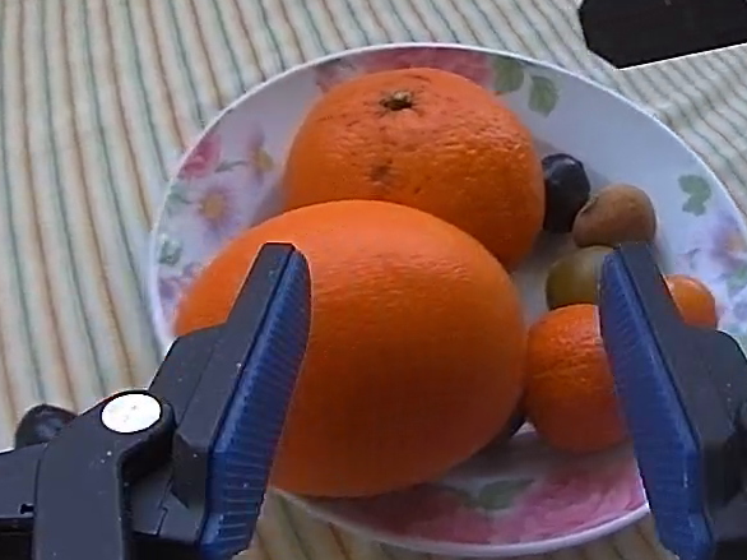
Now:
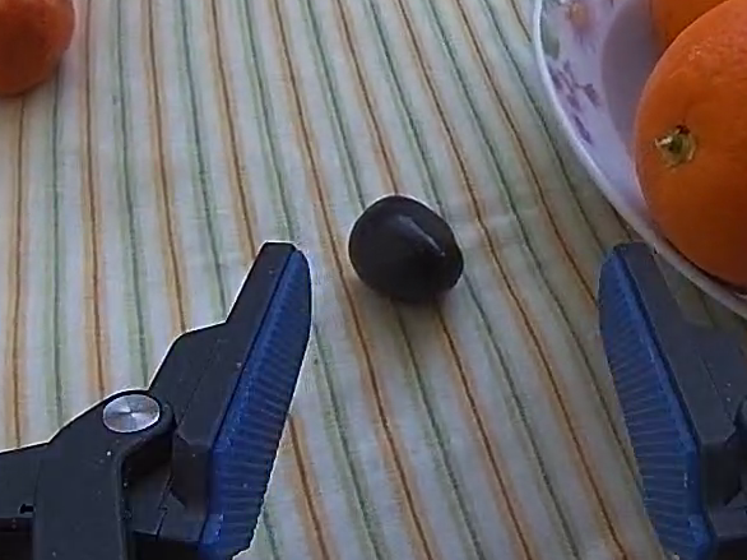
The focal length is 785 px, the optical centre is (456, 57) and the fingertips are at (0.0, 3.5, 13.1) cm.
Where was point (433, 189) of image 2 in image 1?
[100, 384]
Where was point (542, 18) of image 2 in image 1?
[165, 224]
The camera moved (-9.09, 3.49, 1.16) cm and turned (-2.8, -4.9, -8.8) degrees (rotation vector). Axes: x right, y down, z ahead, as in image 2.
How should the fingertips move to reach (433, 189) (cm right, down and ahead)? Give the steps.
Same point in image 1: (100, 384)
Lens distortion: too large to triangulate
Estimated depth ≈ 19.4 cm
Right of the camera = (x - centre x) × depth / focal length = (433 - 456) × 19.4 / 785 = -0.6 cm
Down from the camera = (y - centre y) × depth / focal length = (189 - 57) × 19.4 / 785 = 3.3 cm
From the fingertips = (right, down, depth) - fingertips = (-0.6, 3.3, 19.4) - (0.0, 3.5, 13.1) = (-0.6, -0.2, 6.3) cm
Between the fingers? no
